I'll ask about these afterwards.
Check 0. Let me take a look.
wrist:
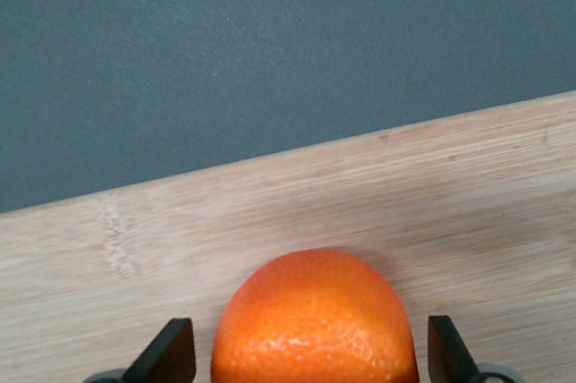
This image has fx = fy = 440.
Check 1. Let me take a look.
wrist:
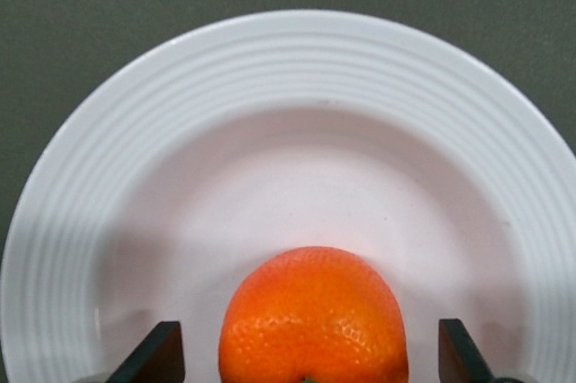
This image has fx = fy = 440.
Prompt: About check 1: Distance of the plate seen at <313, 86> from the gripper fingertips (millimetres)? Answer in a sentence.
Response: The straight-line distance between the gripper tips and the plate seen at <313, 86> is 97 mm.

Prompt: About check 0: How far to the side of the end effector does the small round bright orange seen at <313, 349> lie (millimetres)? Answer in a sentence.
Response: The side offset from the fingertips to the small round bright orange seen at <313, 349> works out to 3 mm right.

